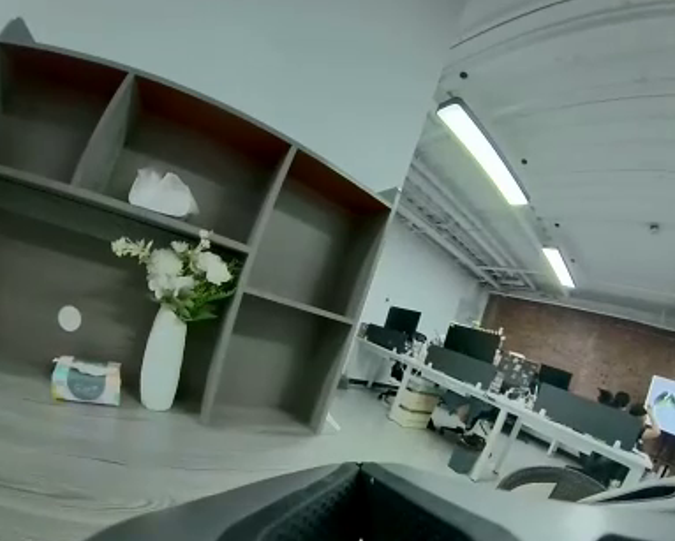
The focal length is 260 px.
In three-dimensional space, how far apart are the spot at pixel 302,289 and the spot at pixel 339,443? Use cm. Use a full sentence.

The spot at pixel 302,289 and the spot at pixel 339,443 sit about 37 cm from each other.

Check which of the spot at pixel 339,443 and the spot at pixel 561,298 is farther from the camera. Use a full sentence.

Checking the spot at pixel 339,443 against the spot at pixel 561,298, the farther from the camera turns out to be the spot at pixel 561,298.

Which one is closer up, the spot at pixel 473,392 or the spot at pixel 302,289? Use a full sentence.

Of the spot at pixel 473,392 and the spot at pixel 302,289, the shallower in depth is the spot at pixel 302,289.

